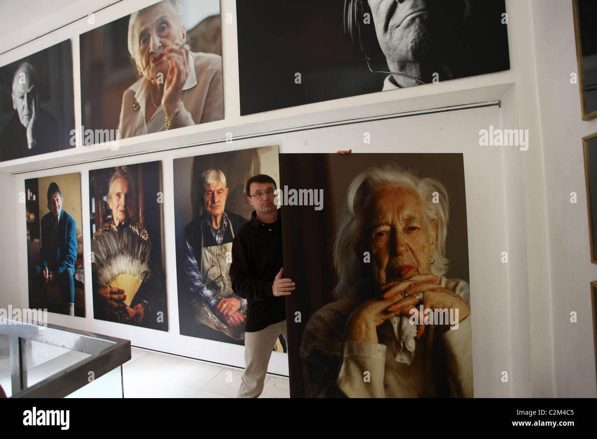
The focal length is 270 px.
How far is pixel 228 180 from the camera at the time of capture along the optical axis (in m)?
2.79

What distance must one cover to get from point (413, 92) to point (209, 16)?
2023mm

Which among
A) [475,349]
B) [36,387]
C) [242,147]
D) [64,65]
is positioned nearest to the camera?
[36,387]

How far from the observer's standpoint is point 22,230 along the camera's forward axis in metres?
4.30

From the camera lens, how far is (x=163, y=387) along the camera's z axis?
2678 millimetres

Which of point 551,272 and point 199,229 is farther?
point 199,229

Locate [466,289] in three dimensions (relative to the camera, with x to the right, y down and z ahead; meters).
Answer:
(1.10, 0.46, 1.76)

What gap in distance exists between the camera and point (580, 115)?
1.30m

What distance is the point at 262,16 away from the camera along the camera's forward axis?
2.27m

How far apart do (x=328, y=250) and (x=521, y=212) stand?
127cm

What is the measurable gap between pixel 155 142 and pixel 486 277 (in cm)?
330

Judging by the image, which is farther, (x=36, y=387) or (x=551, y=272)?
(x=551, y=272)

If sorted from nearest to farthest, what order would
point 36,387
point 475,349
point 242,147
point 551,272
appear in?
point 36,387 → point 551,272 → point 475,349 → point 242,147

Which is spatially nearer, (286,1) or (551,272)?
(551,272)

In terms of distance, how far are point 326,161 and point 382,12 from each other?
128 centimetres

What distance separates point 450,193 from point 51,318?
5590 millimetres

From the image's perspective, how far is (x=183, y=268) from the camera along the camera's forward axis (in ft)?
10.1

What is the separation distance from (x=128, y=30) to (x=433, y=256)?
378 cm

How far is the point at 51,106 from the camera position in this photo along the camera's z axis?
3.47 m

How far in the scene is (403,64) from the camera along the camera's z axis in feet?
6.29

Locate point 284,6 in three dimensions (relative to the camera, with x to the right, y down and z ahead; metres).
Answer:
(-0.11, -1.75, 2.21)

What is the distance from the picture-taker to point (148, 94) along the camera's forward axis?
285 centimetres

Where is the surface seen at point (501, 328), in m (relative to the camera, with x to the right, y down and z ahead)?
(1.49, 0.80, 1.97)
